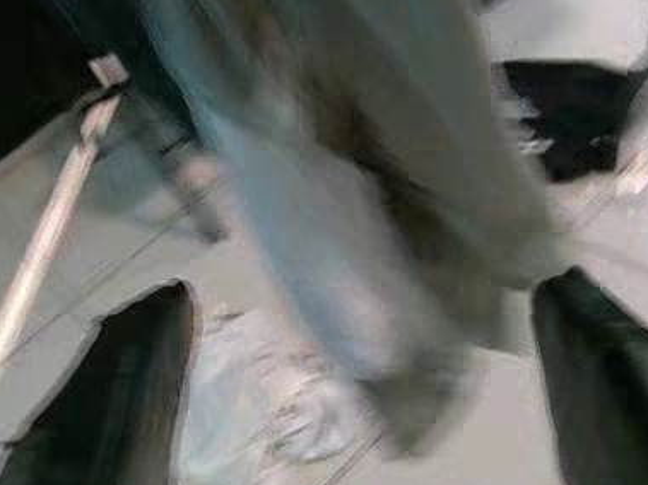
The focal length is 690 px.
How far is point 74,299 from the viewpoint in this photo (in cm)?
114.2

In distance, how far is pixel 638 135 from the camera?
3.322 ft

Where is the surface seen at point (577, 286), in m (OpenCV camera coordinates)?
(0.035, 0.006, 0.098)

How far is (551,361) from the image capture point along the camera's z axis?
96 millimetres

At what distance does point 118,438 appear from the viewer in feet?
0.239

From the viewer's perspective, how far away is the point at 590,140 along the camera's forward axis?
993 millimetres

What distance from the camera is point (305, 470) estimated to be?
83.4 cm

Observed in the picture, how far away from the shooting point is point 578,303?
92mm

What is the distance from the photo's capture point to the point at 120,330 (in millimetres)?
86

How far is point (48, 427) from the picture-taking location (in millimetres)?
74
